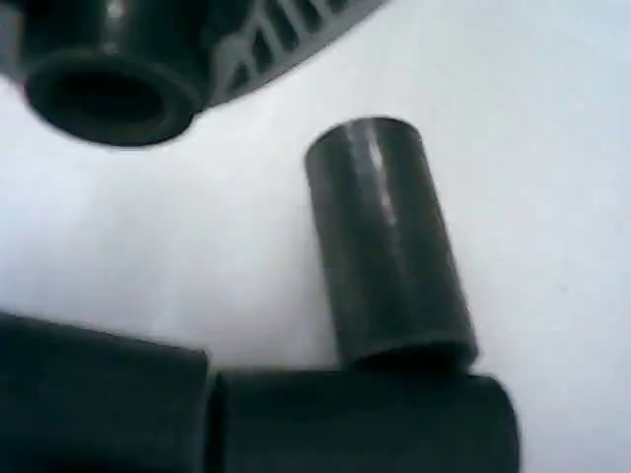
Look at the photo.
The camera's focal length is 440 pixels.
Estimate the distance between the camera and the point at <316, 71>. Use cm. about 13.7 cm
